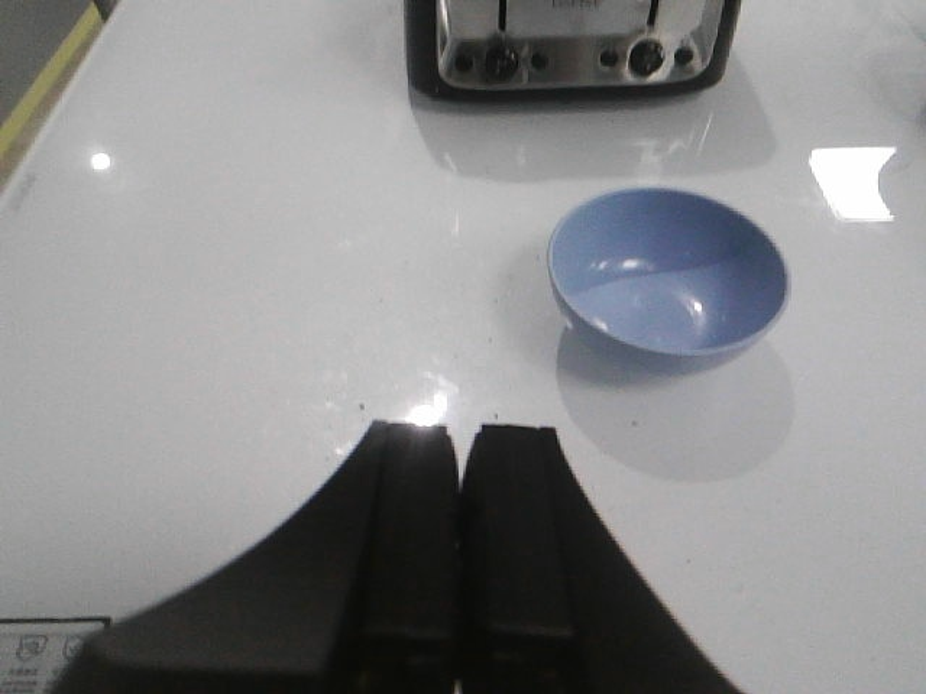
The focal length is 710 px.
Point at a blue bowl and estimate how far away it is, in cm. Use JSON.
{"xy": [660, 271], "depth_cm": 46.9}
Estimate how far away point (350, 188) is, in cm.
54.0
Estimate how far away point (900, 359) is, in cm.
42.7
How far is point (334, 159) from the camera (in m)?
0.56
